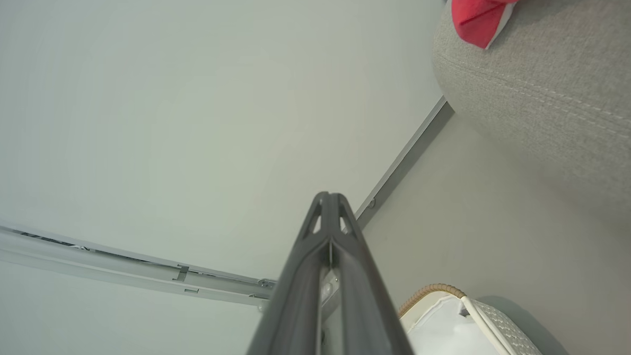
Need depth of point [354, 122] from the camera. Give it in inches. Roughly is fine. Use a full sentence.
The z-distance from the camera to point [354, 122] is 26 inches.
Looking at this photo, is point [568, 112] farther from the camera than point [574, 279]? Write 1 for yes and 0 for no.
0
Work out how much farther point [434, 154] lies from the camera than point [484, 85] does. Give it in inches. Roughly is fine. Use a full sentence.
The distance from the camera to point [434, 154] exceeds that to point [484, 85] by 18 inches.
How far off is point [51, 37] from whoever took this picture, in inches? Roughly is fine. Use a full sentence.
The scene depth at point [51, 37] is 18 inches.
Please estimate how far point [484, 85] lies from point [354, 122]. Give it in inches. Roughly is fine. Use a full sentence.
distance from point [484, 85] to point [354, 122] is roughly 16 inches
